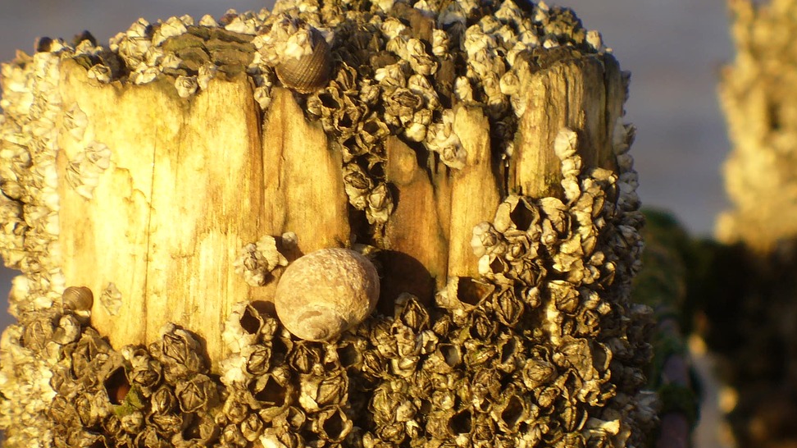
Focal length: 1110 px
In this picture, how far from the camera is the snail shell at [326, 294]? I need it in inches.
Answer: Approximately 6.9 in
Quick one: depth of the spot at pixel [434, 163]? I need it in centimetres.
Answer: Approximately 19.4 cm
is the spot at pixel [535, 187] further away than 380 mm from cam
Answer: No
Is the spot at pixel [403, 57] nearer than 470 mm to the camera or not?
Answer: Yes
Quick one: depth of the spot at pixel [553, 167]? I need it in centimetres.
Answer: Approximately 19.8 cm
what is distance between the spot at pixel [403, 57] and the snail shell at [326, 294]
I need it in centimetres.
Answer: Approximately 4.7 cm
